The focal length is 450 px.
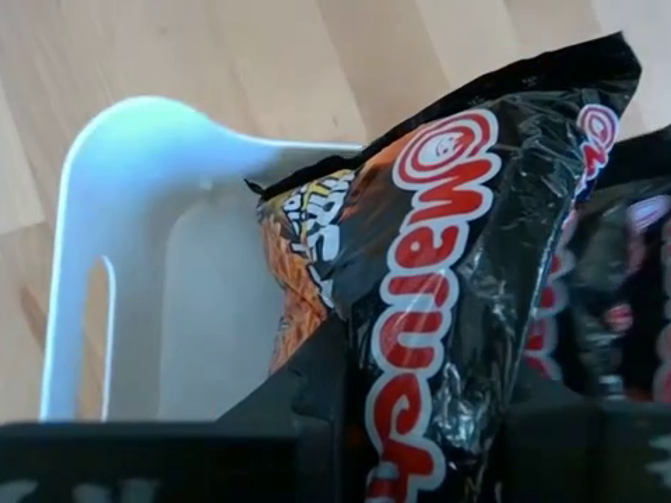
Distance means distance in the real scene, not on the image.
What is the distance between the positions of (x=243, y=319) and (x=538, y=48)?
18.9 cm

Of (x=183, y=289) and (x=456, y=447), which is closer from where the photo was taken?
(x=456, y=447)

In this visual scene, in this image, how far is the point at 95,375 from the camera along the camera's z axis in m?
0.174

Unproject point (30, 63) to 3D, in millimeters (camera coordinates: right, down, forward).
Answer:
(-128, -79, 191)

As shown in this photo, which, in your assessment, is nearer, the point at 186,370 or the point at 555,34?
the point at 186,370

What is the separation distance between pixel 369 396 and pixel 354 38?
0.606 feet

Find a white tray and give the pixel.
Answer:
(81, 252)

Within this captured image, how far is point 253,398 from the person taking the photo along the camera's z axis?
0.063m

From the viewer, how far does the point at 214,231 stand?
0.188 metres

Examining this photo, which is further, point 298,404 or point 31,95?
point 31,95

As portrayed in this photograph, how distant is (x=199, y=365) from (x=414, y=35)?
17.6 centimetres

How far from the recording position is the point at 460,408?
63mm

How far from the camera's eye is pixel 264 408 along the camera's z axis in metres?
0.059

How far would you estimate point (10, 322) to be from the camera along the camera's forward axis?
17.5 cm

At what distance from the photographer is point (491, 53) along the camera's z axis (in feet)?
0.709

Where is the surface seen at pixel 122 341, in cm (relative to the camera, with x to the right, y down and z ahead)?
(-8.2, 3.5, 17.6)

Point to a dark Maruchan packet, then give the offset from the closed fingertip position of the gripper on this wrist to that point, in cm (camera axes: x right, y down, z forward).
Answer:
(494,239), offset (1.3, -2.1, -3.7)

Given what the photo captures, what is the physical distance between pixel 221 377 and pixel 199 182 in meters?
0.079

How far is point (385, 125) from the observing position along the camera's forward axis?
0.204 m
